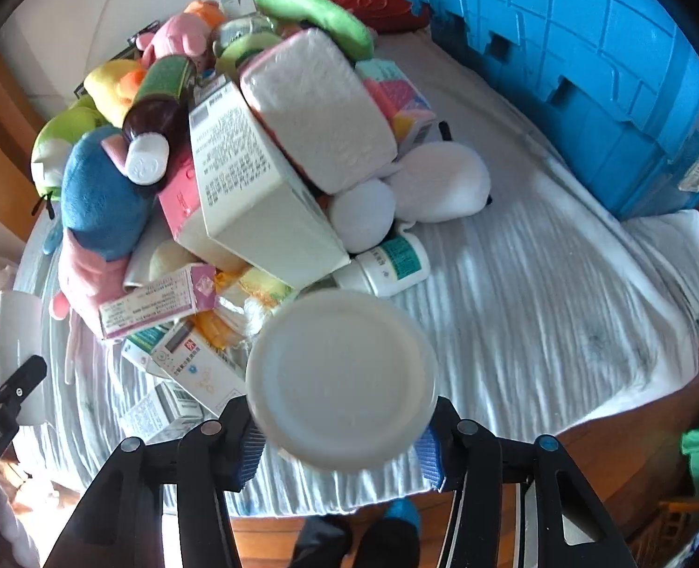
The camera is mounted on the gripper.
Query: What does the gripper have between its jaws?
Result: It is holding an object with a round white top, which looks like a lidded tub or bottle.
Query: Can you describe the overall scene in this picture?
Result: A black two-jawed gripper is in front of a pile of boxes, bottles and colourful plush toys on a pale, wrinkled cloth. A large blue plastic crate is at the upper right. Below the edge of the cloth, a person's feet and a wooden-looking floor can be seen.
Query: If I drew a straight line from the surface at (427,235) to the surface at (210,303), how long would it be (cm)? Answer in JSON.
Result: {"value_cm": 17.1}
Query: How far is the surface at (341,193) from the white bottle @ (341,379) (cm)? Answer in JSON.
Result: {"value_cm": 13.1}
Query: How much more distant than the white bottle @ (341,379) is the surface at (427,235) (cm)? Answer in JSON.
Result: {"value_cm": 15.0}
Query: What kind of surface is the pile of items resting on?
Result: A wrinkled, pale grey-white cloth.
